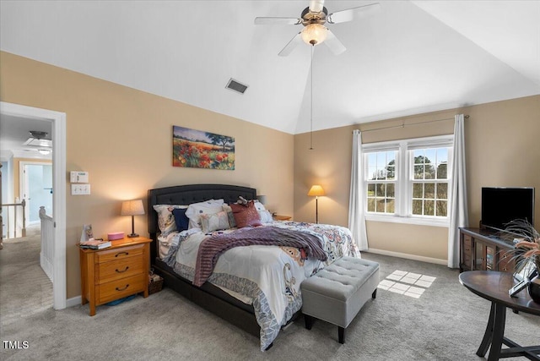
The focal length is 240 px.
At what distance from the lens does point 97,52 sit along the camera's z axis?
277 cm

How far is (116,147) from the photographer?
312cm

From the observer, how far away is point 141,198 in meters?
3.38

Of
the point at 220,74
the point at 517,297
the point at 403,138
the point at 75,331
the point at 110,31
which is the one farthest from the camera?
the point at 403,138

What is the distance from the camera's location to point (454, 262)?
3.95 metres

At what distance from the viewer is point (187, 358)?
192cm

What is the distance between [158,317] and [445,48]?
502 centimetres

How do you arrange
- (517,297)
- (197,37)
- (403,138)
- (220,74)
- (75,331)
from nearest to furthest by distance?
1. (517,297)
2. (75,331)
3. (197,37)
4. (220,74)
5. (403,138)

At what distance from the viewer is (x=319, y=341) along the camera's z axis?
2115 millimetres

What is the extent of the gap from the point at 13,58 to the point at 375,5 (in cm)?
356

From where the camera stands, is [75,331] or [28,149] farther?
[28,149]

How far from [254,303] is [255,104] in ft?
12.0

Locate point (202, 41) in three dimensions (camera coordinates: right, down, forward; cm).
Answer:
(-94, -191, 327)

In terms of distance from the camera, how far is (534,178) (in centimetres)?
342

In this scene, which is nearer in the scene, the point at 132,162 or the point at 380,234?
the point at 132,162

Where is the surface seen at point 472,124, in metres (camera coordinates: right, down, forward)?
(3.33, -0.91, 3.90)

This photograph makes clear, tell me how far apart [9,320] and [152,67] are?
10.6 feet

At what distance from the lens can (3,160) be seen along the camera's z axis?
7.12 m

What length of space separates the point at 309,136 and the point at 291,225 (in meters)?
2.96

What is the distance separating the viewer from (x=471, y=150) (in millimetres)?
3920

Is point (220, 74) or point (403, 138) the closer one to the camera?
point (220, 74)

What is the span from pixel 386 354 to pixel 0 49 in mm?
4526

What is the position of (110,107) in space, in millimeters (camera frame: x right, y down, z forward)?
(-2045, -933, 3057)
